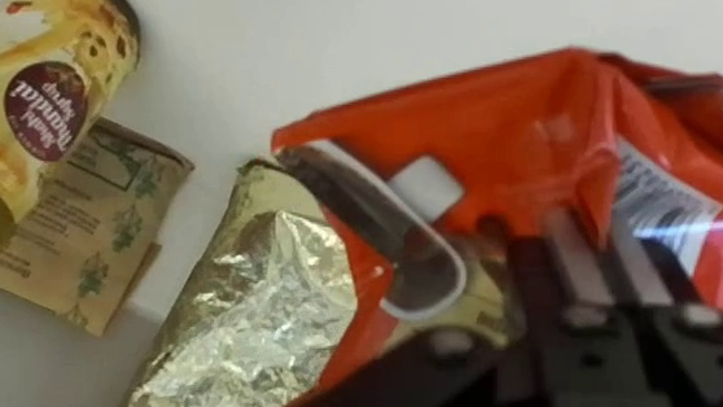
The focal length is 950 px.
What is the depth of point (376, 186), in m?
0.171
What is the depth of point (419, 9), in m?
0.466
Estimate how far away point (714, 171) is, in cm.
16.5
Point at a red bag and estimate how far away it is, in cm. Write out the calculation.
Location: (586, 131)
Endpoints: (519, 235), (574, 50)
Span in the image = sqrt((574 - 519)^2 + (235 - 50)^2) = 193 px
Real span ≈ 3.3 cm
Depth = focal length * real span / span in the image = 950 * 3.3 / 193 = 16.2 cm
